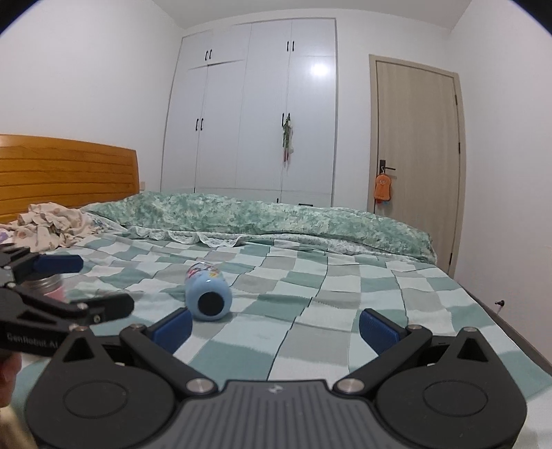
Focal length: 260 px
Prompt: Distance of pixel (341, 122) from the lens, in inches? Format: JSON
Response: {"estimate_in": 76.5}

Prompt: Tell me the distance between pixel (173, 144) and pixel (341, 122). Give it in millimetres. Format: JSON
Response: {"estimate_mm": 1643}

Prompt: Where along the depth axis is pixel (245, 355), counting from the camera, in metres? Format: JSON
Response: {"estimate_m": 0.321}

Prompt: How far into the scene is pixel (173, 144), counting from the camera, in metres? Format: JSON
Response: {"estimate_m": 2.306}

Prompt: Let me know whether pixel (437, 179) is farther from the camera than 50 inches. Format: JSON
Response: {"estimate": true}

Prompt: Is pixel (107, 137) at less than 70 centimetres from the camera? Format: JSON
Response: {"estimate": false}

